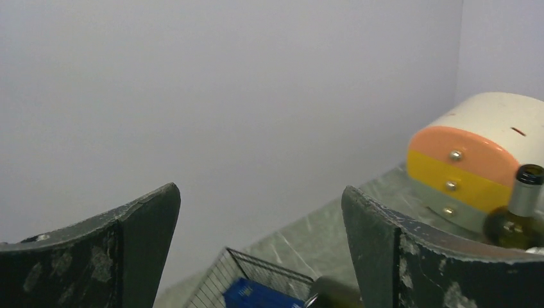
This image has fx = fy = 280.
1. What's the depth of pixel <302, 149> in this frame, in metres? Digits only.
0.687
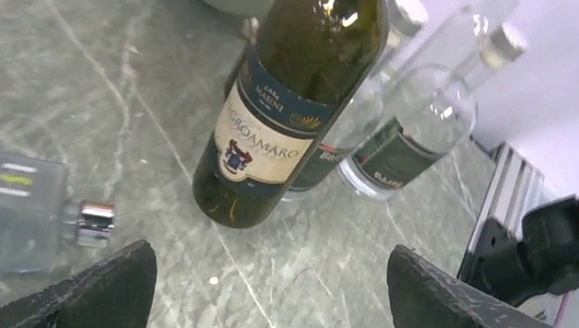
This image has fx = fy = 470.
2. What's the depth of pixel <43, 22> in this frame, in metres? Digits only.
0.479
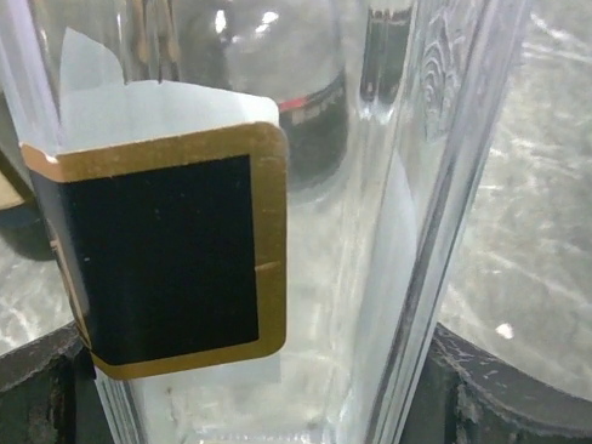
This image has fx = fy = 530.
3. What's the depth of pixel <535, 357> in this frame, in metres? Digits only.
0.318
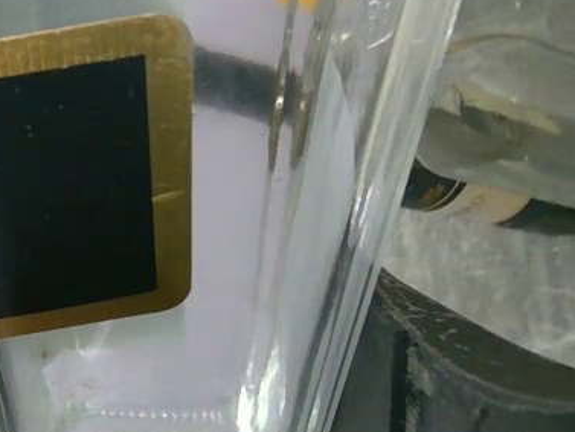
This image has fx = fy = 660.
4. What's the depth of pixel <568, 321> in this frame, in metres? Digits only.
0.443
